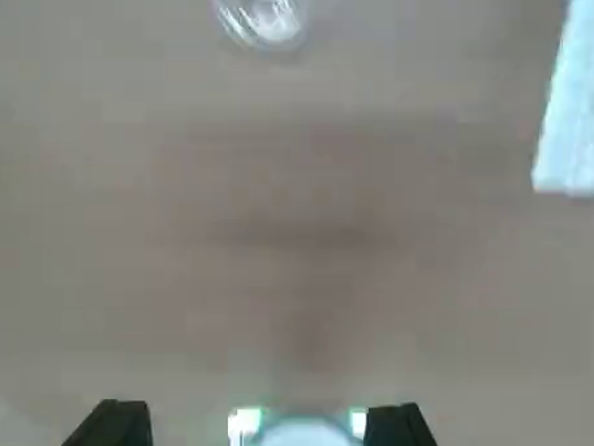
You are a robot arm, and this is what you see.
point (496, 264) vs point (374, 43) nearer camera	point (374, 43)
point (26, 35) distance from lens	52.1 centimeters
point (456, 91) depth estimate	53.4 centimeters
